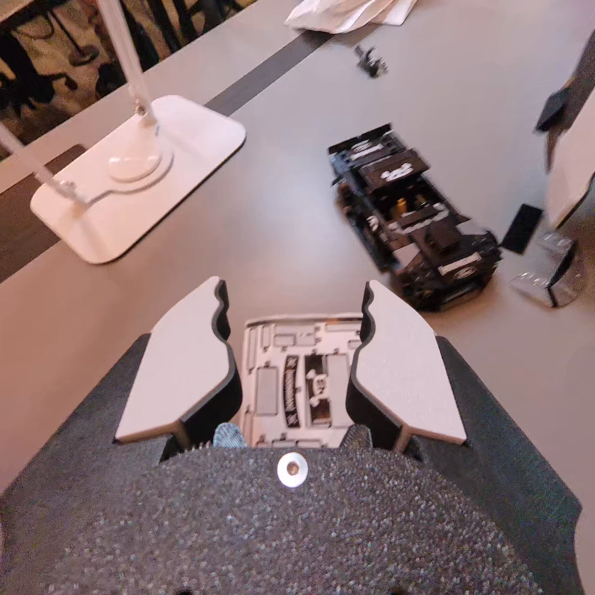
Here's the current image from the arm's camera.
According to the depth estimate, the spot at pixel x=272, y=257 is 0.226 m from the camera.
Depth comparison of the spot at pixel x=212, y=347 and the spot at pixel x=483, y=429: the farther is the spot at pixel x=212, y=347.
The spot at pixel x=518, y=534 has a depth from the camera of 0.045 m.
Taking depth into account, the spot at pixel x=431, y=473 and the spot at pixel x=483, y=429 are 0.022 m apart.
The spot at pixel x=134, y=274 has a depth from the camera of 0.237 m.
